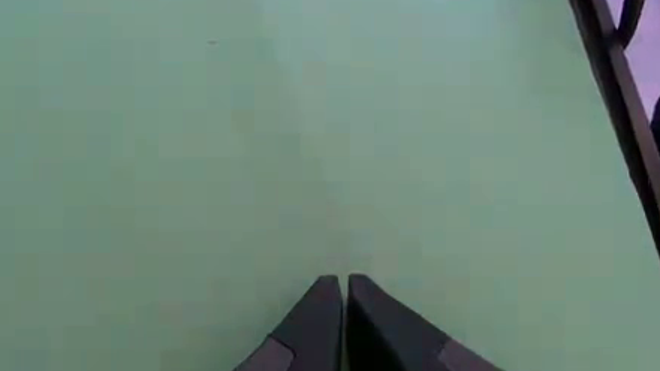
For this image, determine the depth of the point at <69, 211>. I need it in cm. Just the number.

10.8

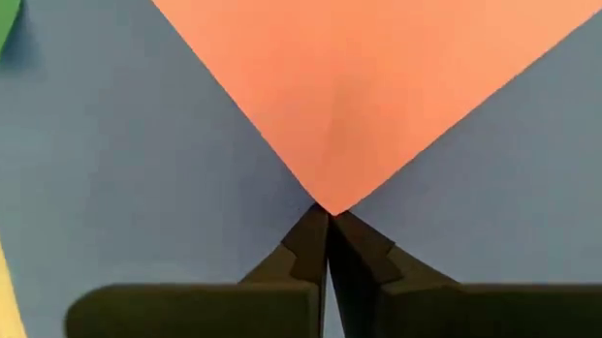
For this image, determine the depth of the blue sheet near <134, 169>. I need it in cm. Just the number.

9.7

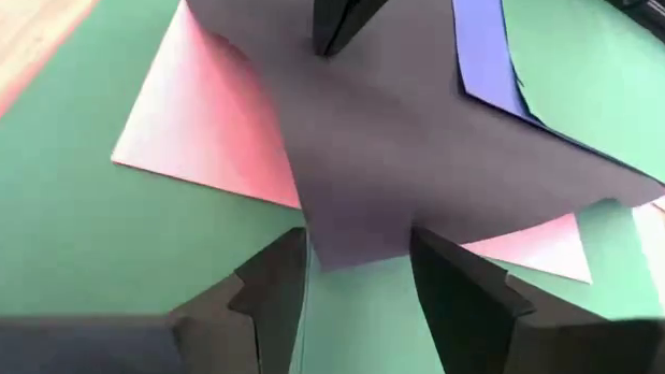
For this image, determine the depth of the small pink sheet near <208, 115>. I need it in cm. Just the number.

12.9

